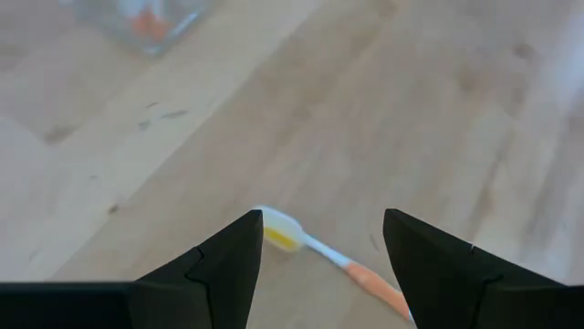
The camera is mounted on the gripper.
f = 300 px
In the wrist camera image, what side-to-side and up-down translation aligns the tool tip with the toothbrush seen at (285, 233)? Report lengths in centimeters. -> left by 1.6cm, down by 4.4cm
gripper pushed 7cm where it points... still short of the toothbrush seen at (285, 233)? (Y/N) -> N
